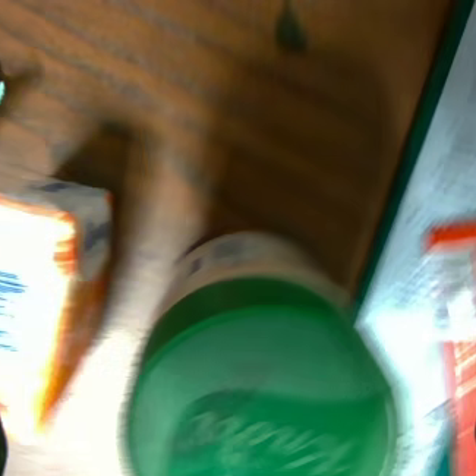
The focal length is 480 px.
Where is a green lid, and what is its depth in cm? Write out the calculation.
Location: (259, 434)
Edges: (131, 402), (393, 402)
Size in pixels = 393 - 131 = 262 px
Real size ≈ 5.7 cm
Distance = focal length · real size / size in pixels = 480 · 5.7 / 262 = 10.4 cm
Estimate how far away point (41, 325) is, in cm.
13.3
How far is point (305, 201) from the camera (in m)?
0.178
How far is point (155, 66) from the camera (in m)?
0.166
